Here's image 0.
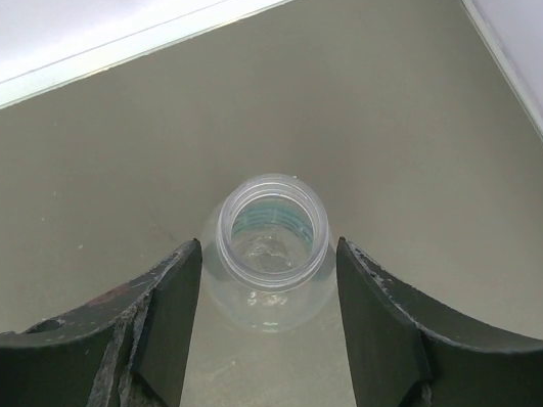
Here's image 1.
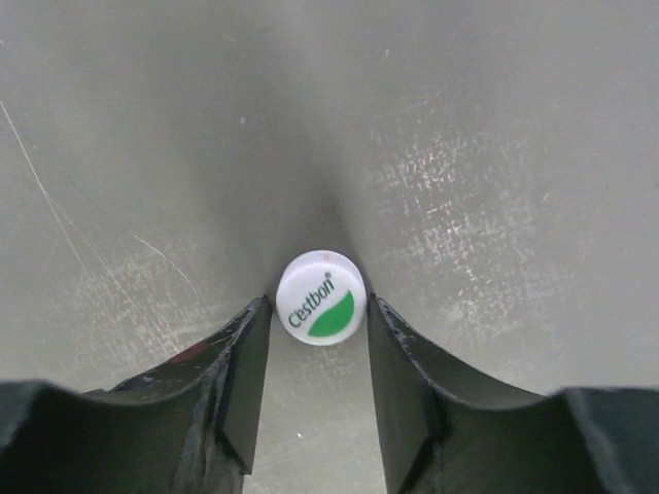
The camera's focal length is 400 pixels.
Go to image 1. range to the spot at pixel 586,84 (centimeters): 13.6
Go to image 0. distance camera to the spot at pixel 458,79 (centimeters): 36.6
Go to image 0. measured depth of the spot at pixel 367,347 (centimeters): 10.2
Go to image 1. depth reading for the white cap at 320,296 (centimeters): 14.0
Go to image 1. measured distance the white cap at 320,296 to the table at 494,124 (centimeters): 8.5
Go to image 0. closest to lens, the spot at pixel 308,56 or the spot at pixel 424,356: spot at pixel 424,356
